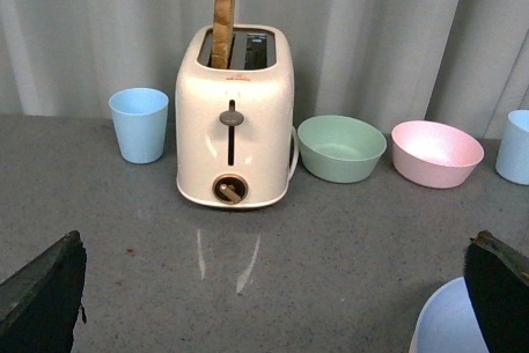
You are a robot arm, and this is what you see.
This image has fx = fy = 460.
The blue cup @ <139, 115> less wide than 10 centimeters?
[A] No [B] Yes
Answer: [B]
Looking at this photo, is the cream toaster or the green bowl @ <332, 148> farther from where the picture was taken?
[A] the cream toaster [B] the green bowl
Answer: [B]
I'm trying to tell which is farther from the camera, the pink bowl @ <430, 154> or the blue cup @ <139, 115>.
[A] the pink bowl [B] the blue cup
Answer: [A]
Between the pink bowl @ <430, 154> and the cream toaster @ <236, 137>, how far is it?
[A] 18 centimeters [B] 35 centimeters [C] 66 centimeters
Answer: [B]
